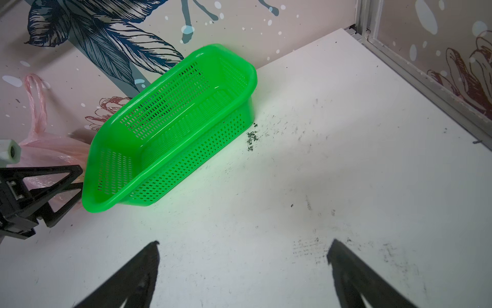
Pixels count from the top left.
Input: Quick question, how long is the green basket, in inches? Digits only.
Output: 14.5
